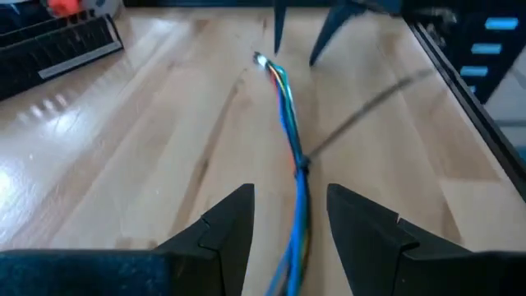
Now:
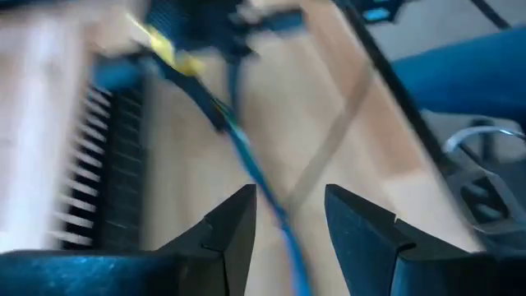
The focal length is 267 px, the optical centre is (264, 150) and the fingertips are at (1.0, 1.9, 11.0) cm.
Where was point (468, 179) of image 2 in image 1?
out of view
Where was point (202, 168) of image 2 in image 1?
[242, 119]
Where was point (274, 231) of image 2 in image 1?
[290, 180]
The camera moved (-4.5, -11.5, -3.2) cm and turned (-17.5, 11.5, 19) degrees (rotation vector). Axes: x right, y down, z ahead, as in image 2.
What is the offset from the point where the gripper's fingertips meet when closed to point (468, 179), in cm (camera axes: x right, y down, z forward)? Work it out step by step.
In image 1: out of view, so can't triangulate
Depth by eye ≈ 23.1 cm
Right of the camera ≈ 17.9 cm
Down from the camera ≈ 2.6 cm
Offset = (right, down, depth) − fingertips = (17.9, 2.6, 23.1) − (1.0, 1.9, 11.0) = (16.9, 0.7, 12.1) cm
Would closing now pinch that exact spot? no
